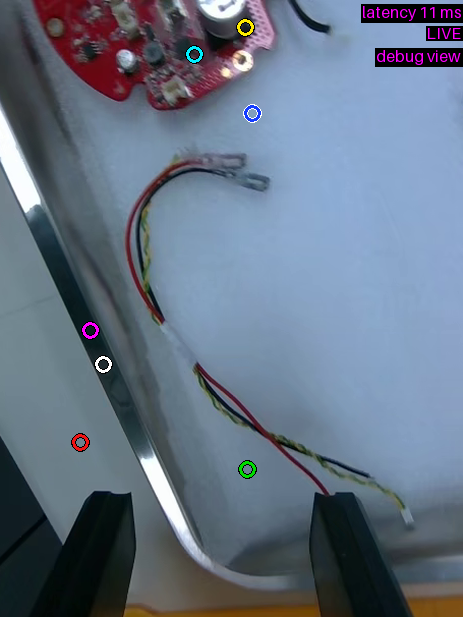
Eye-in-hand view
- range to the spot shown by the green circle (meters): 0.199
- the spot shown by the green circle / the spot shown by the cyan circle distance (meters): 0.180
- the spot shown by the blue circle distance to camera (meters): 0.151
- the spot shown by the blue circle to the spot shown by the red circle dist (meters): 0.190
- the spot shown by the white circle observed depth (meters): 0.172
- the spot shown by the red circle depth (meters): 0.224
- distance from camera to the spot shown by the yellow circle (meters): 0.134
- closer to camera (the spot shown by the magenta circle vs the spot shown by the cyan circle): spot shown by the cyan circle
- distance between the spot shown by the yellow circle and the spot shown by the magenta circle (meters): 0.126
